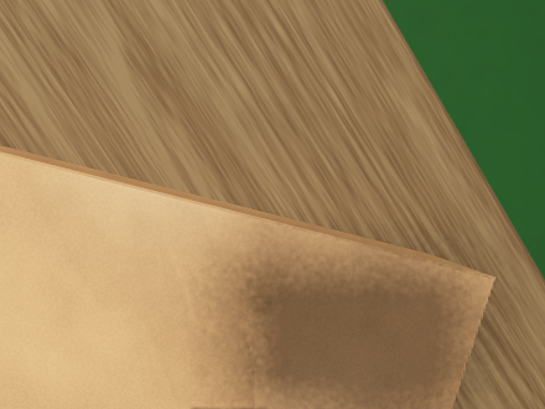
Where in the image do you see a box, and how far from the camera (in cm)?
(128, 338), 15.5 cm

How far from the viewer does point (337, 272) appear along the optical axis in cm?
16.0

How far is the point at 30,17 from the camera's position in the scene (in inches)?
8.02

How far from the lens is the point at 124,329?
0.509ft

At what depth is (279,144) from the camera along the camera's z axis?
214 millimetres

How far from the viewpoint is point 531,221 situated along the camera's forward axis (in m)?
0.94

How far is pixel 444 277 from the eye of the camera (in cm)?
16.3

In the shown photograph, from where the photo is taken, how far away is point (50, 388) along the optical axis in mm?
154

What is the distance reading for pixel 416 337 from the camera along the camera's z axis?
0.535 feet
